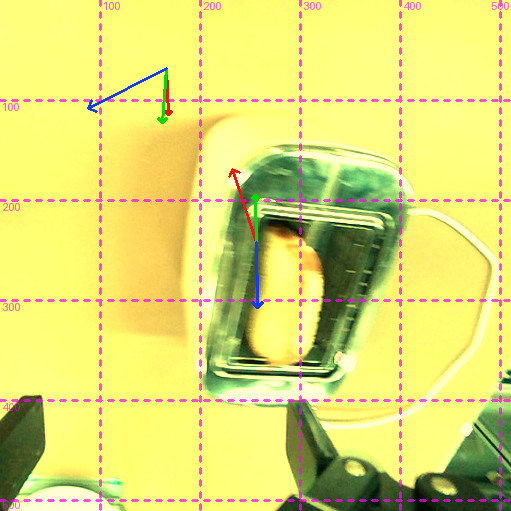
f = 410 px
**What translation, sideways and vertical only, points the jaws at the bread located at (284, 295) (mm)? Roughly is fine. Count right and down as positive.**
[79, -13]

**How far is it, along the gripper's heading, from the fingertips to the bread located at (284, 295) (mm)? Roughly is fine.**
152

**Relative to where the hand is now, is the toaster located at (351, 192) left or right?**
right

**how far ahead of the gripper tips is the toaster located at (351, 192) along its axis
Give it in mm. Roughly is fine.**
152

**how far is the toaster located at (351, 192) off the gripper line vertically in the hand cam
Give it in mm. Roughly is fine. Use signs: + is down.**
-91

